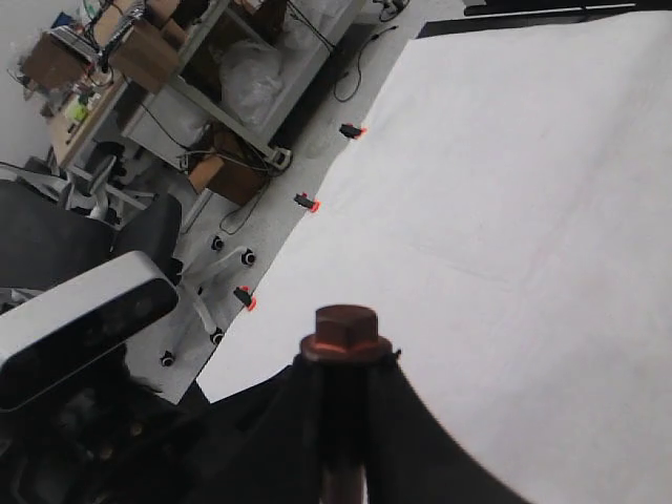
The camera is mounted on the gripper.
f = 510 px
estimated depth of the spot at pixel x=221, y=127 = 235 cm
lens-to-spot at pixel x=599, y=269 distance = 41 cm
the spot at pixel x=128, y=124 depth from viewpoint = 238 cm
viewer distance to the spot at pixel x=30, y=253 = 192 cm
